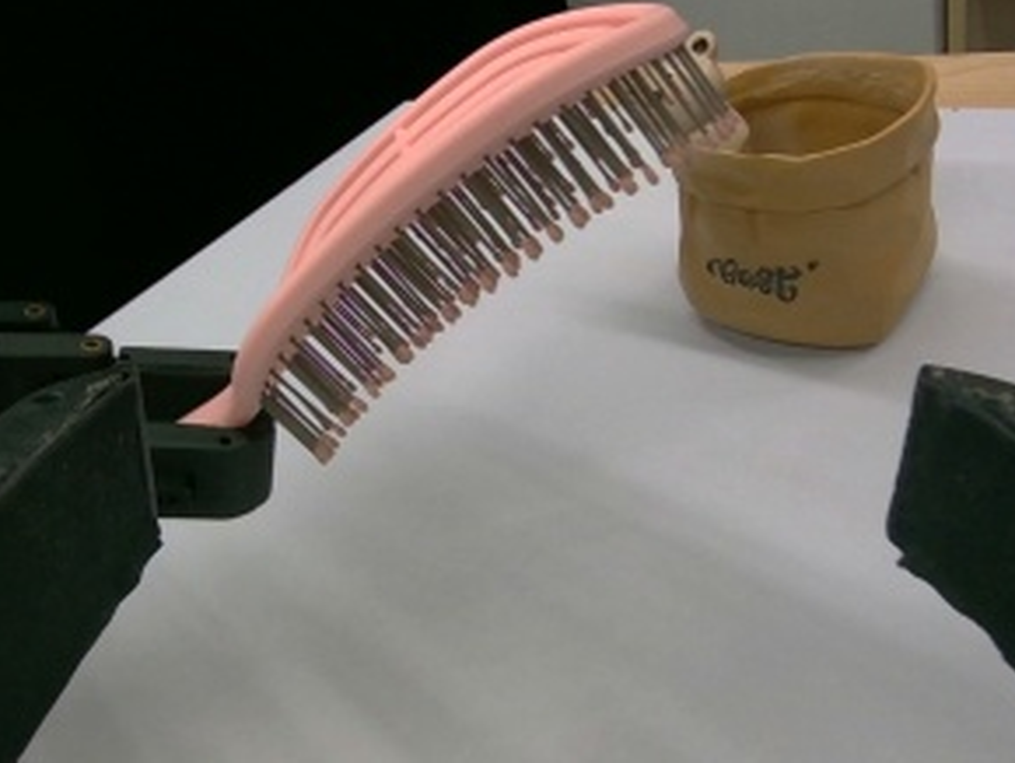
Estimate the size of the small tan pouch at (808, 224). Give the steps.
Real size ≈ 9.9 cm
Edges: (808, 57), (808, 344)
Size in the image = 344 - 57 = 287 px
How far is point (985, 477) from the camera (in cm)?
7.9
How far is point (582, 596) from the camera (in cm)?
22.2
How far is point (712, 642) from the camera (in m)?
0.198
